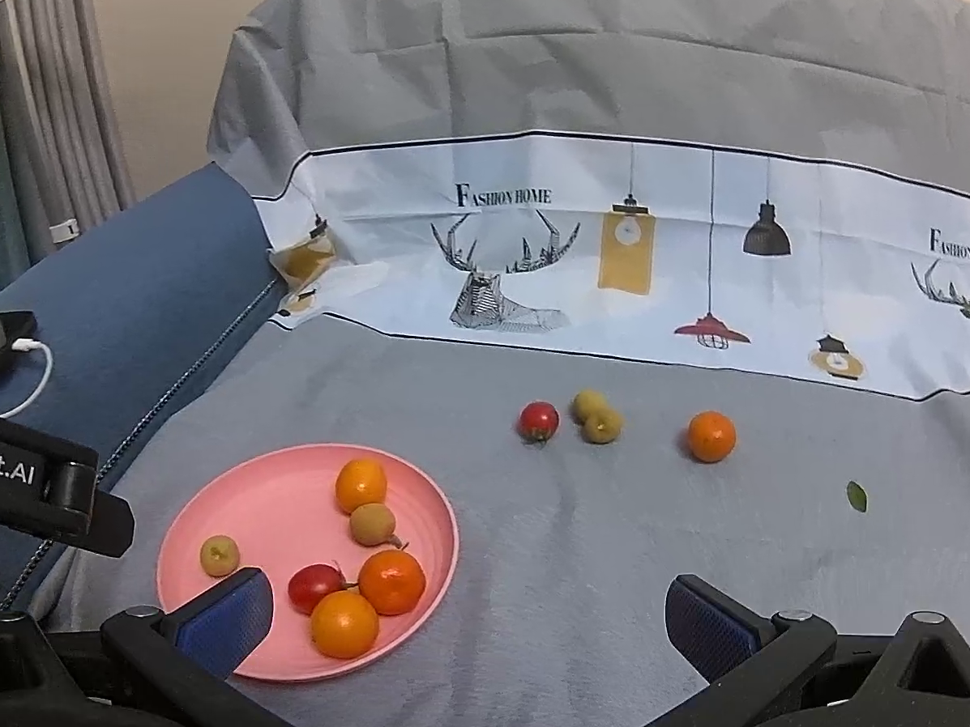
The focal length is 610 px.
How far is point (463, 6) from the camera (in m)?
0.571
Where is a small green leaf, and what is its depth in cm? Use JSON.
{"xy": [857, 495], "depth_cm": 39.6}
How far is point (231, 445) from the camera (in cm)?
46.9
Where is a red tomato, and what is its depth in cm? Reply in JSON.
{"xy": [314, 586], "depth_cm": 33.8}
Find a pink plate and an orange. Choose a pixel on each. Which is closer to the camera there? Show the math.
Pink plate: pixel (193, 524), depth ~ 38.7 cm
Orange: pixel (711, 436), depth ~ 43.0 cm
Comparison: 38.7 < 43.0
Closer to the camera: pink plate
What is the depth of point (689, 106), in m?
0.575
